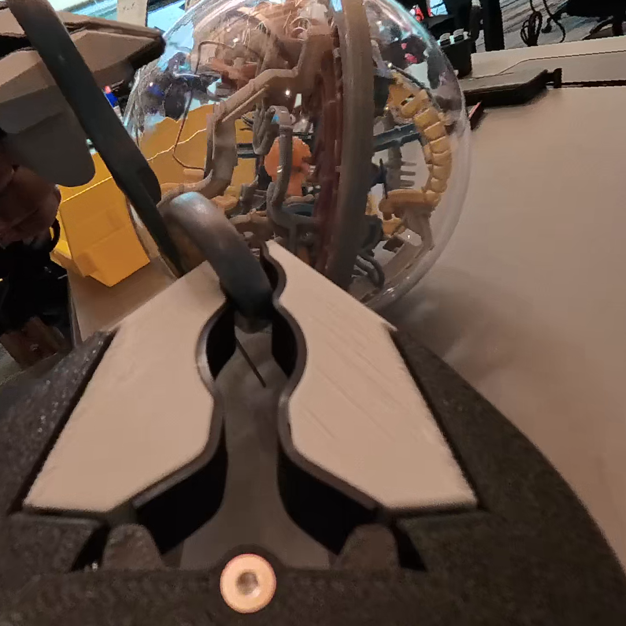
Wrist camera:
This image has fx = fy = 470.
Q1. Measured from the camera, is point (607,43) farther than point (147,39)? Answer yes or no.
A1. Yes.

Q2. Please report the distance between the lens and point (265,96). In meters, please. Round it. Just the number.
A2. 0.18

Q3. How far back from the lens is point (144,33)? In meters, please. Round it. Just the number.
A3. 0.16

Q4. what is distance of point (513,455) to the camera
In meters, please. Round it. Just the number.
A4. 0.08

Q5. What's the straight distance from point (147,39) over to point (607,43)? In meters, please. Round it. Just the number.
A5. 0.69

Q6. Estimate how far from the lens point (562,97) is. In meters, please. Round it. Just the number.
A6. 0.52

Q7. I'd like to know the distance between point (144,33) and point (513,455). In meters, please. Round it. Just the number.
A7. 0.18

